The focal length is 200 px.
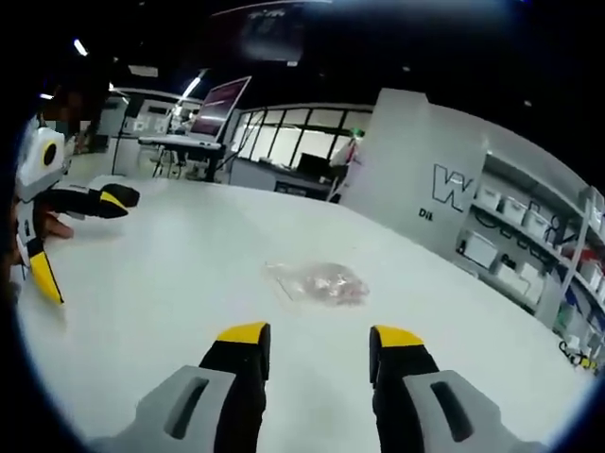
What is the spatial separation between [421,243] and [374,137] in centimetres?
166.3

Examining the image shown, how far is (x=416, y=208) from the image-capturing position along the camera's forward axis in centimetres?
240.8

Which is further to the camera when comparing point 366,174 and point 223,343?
point 366,174

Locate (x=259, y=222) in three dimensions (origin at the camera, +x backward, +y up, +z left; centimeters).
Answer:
(-42.1, 2.6, 11.8)

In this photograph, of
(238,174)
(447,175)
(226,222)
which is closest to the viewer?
(226,222)

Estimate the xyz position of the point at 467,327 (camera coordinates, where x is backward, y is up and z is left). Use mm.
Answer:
(-264, -176, -291)

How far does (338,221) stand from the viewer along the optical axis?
2.395 ft

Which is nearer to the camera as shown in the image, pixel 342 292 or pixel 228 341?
pixel 228 341

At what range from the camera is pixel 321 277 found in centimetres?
28.8

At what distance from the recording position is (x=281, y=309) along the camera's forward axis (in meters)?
0.196

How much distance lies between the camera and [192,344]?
0.113 m

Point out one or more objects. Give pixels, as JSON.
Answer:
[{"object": "clear resealable bag", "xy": [317, 282]}, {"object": "shelves", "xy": [528, 245]}]

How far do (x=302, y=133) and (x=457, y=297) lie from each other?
4.583 m

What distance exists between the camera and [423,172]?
2.302m

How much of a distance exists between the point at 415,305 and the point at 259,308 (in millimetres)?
260

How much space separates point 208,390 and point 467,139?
3098 millimetres

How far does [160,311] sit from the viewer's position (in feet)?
0.401

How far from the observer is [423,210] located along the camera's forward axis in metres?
2.351
